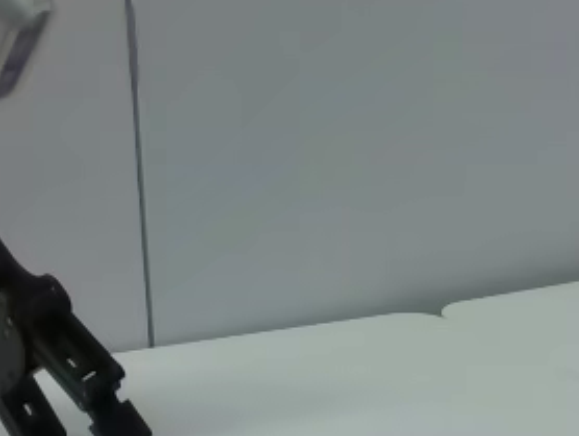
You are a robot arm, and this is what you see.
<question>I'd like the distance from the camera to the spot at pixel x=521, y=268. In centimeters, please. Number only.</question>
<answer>99.2</answer>
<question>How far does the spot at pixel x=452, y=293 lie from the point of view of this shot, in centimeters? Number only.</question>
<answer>96.9</answer>
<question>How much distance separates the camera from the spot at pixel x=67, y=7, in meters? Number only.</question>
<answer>0.814</answer>
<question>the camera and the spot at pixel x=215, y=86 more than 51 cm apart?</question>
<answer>Yes</answer>
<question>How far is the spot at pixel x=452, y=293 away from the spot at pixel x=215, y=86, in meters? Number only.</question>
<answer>0.253</answer>
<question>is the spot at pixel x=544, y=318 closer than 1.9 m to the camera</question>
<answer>Yes</answer>
